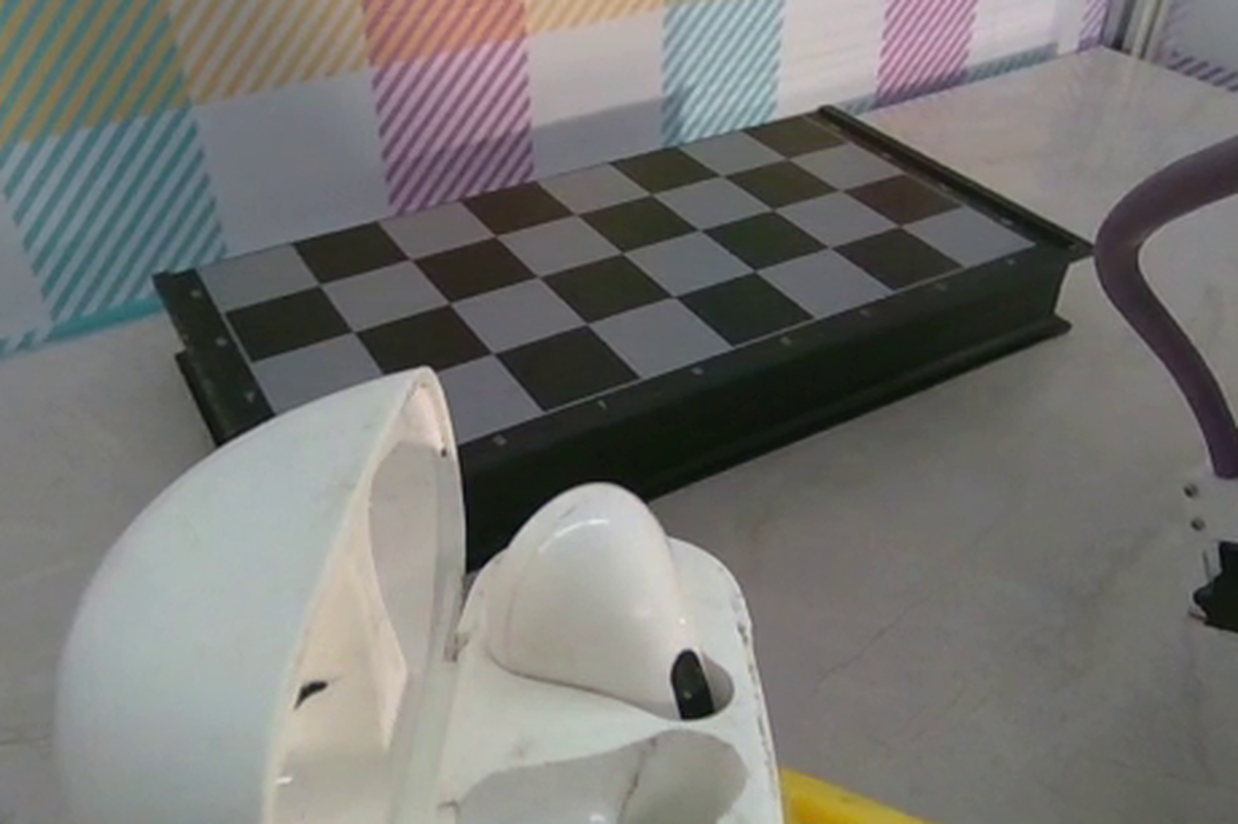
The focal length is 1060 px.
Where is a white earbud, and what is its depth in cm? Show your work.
Pixel: (590, 615)
Edges: (492, 644), (678, 591)
Size in the image = √((678 - 492)² + (644 - 591)²) = 193 px
Real size ≈ 1.3 cm
Depth = focal length · real size / size in the image = 1060 · 1.3 / 193 = 7.1 cm
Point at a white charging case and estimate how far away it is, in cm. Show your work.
Pixel: (316, 776)
Edges: (57, 723), (765, 723)
Size in the image = 765 - 57 = 708 px
Real size ≈ 4.0 cm
Depth = focal length · real size / size in the image = 1060 · 4.0 / 708 = 6.0 cm
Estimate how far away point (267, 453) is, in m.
0.064
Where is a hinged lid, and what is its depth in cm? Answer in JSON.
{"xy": [262, 628], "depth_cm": 5.2}
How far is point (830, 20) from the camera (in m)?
0.661
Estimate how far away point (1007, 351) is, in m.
0.459
